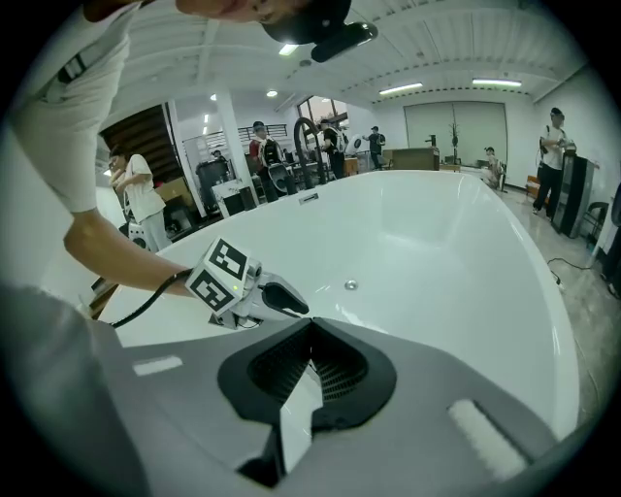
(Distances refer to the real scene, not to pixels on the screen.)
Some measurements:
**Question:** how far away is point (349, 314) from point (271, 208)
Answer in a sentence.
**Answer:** The segment joining point (271, 208) and point (349, 314) has a length of 53.1 centimeters.

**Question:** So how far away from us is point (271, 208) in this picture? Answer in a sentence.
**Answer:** The camera's distance to point (271, 208) comes out to 53.1 centimeters.

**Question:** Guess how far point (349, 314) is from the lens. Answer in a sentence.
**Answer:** Seen from the camera, point (349, 314) lies at a depth of 56.6 centimeters.

